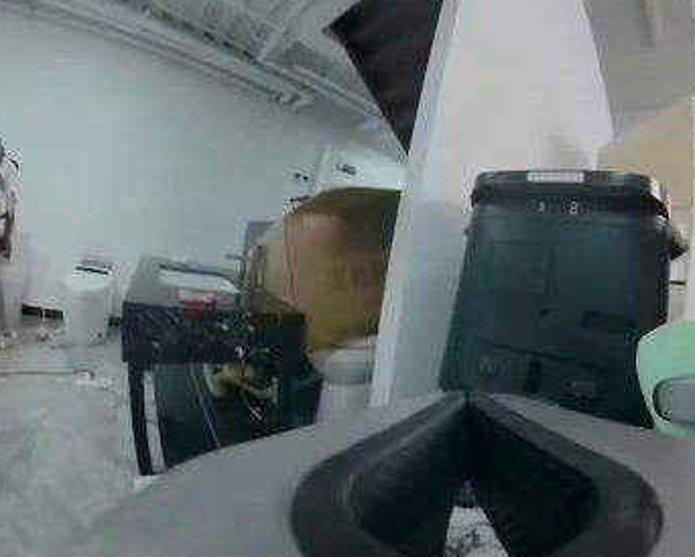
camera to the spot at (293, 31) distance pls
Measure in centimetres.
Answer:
220.3 centimetres.
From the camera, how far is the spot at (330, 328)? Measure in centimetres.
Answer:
112.9 centimetres.
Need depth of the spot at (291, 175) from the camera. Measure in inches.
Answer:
147.2 inches.
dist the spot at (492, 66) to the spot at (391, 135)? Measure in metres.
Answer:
3.342 metres.
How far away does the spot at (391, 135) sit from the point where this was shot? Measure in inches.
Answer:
162.9 inches.
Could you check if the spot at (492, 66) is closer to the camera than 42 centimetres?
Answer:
No.
